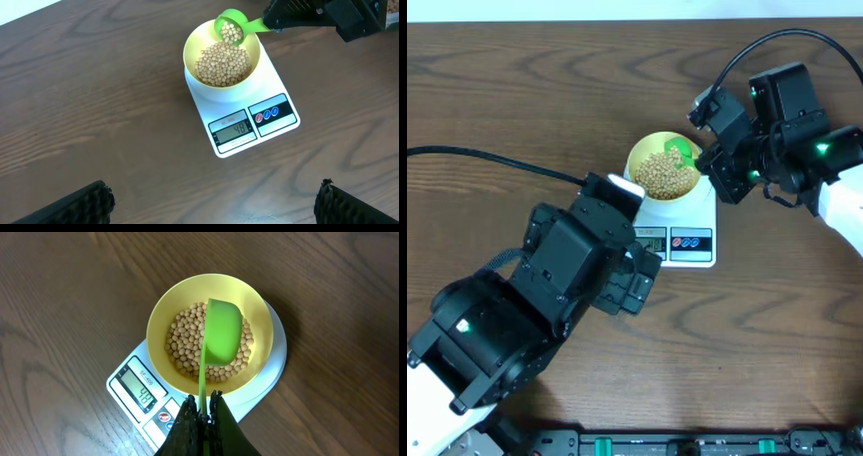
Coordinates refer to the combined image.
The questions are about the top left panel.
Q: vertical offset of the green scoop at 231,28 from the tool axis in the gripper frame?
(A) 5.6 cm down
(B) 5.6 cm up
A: B
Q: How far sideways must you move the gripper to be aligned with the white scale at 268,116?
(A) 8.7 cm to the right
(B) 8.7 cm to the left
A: A
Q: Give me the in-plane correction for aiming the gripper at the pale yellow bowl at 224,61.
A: 1.5 cm to the right, 0.0 cm up.
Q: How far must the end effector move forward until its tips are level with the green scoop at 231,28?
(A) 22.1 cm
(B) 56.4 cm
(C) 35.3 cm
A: A
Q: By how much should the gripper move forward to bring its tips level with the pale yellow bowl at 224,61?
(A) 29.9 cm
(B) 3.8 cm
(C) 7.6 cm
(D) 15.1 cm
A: A
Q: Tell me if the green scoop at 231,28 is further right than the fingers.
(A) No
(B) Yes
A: B
